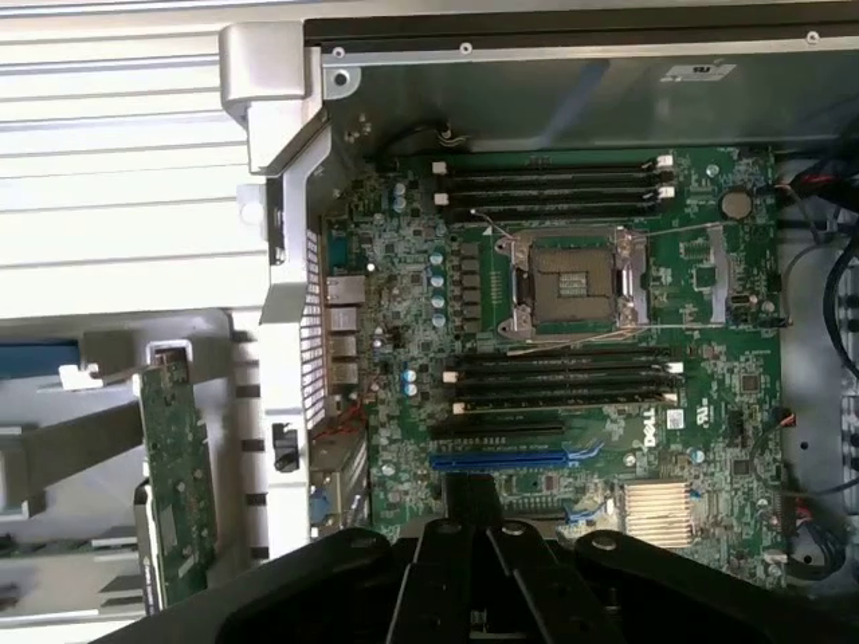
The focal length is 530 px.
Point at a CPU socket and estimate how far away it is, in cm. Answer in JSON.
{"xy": [577, 287], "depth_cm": 35.5}
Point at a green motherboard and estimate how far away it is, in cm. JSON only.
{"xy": [565, 332], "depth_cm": 35.5}
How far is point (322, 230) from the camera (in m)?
0.330
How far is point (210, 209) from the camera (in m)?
0.376
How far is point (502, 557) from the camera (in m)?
0.096
